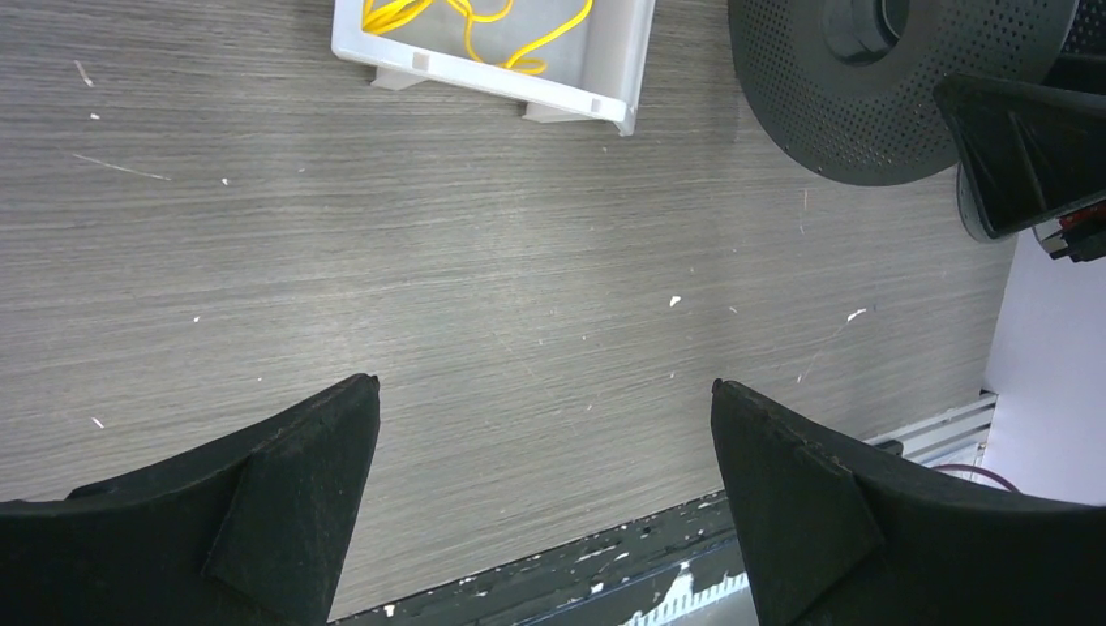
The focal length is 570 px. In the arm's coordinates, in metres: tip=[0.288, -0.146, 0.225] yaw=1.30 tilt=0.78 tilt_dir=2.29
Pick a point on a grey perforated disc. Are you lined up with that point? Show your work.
Grey perforated disc: at (851, 118)
Going straight down, the gripper lands at: (377, 271)
Offset right in the picture ≈ 0.265 m
Offset up in the picture ≈ 0.088 m
Picture right, in the arm's axes = (cos(yaw), sin(yaw)) = (cos(1.30), sin(1.30)) = (0.267, 0.964)
Picture up, in the arm's axes = (-sin(yaw), cos(yaw)) = (-0.964, 0.267)
Move = offset right × picture right + offset up × picture up = 0.265 × (0.267, 0.964) + 0.088 × (-0.964, 0.267) = (-0.014, 0.279) m
Target = tip + move = (0.288, -0.146) + (-0.014, 0.279) = (0.274, 0.133) m
Distance to move = √((-0.014)² + 0.279²) = 0.279 m
Lined up (within 0.02 m)? 0.279 ≥ 0.02, so no
